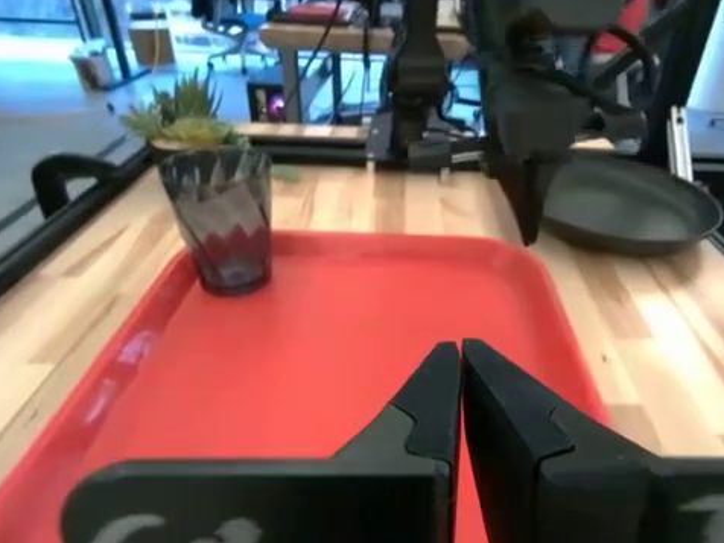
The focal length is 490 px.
Input: From this vantage point, how far off is pixel (52, 122)?
[1] 181.8 inches
[2] 57.8 inches
[3] 124.1 inches
[4] 84.7 inches
Output: 3
Input: Q: distance between pixel (277, 85) and pixel (562, 341)?
[1] 46.4 inches
[2] 22.7 inches
[3] 95.0 inches
Output: 3
Input: Give the depth of pixel (66, 231) relative to the camera.
[1] 21.6 inches
[2] 46.5 inches
Output: 1
Input: the camera and pixel (408, 198) more than 40 inches apart?
[1] Yes
[2] No
Output: 2
Input: What's the depth of pixel (473, 516) in this frame?
[1] 11.1 inches
[2] 6.4 inches
Output: 1
Input: How far is pixel (408, 198) away from pixel (473, 516)?
[1] 16.9 inches
[2] 3.8 inches
[3] 8.0 inches
[4] 35.6 inches
Output: 1
